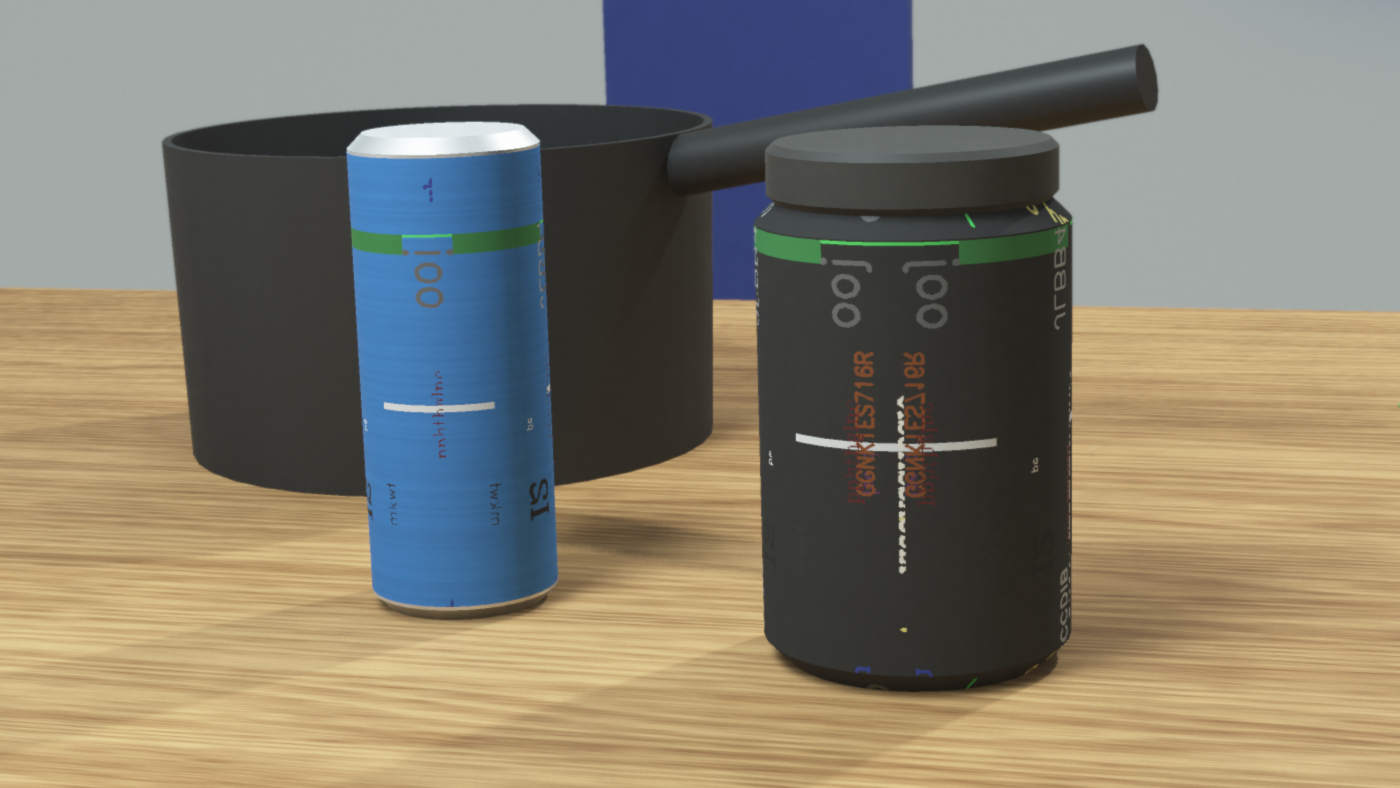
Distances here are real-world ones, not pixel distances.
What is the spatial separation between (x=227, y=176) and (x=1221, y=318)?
1.618 feet

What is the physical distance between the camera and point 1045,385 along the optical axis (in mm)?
587

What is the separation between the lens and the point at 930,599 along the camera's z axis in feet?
1.915

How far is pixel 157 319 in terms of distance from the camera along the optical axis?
3.865ft

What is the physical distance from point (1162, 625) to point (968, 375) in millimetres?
113

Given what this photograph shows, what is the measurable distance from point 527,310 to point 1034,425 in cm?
15.1

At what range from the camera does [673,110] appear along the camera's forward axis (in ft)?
3.029

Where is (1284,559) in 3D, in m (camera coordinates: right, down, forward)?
(0.171, 0.048, 0.702)

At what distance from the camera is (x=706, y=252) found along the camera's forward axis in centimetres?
86.7

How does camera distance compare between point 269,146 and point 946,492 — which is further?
point 269,146

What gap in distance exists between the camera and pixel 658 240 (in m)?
0.828

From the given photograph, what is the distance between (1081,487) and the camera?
2.603ft

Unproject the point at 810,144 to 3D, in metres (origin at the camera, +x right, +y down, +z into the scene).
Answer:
(0.027, -0.062, 0.595)

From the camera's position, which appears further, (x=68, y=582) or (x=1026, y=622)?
(x=68, y=582)

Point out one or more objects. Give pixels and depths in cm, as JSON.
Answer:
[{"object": "jar", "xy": [915, 404], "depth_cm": 57.4}, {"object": "pot", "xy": [598, 252], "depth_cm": 80.9}]

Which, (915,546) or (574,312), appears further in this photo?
(574,312)

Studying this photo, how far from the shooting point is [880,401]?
57.6cm

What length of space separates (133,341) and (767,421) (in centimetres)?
58.8
